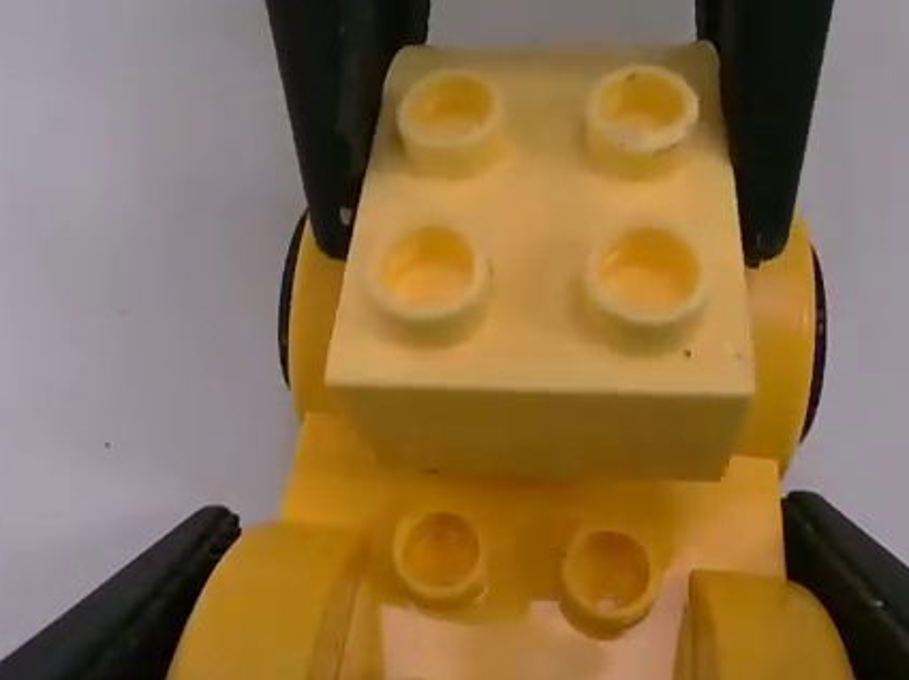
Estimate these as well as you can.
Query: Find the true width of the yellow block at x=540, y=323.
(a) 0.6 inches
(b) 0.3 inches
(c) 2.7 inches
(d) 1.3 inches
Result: d
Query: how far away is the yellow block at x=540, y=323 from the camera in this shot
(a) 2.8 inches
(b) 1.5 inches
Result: a
